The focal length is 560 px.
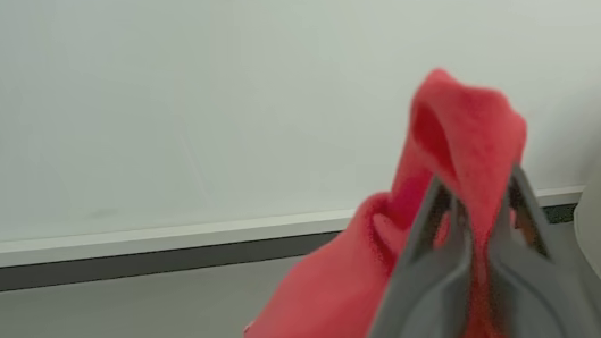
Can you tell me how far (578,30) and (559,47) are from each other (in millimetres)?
31

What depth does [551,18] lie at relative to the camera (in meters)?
0.596

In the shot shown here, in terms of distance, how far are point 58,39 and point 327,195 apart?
33.1cm

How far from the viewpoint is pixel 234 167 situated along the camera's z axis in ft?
2.233

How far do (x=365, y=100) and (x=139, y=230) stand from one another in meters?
0.301

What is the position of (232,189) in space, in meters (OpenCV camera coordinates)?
(-0.074, 0.023, 0.700)

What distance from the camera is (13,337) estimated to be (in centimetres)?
69.7

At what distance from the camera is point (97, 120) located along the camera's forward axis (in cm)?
62.2

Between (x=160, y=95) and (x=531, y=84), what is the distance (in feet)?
1.383

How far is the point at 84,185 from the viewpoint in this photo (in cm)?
67.1

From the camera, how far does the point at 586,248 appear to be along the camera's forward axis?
0.619 meters

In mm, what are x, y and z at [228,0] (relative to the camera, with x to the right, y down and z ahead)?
(-65, -160, 554)

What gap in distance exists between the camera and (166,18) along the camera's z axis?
0.560 meters

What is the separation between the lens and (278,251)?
0.767 m

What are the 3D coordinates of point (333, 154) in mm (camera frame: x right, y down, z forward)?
(41, -17, 686)

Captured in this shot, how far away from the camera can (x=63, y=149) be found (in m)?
0.638
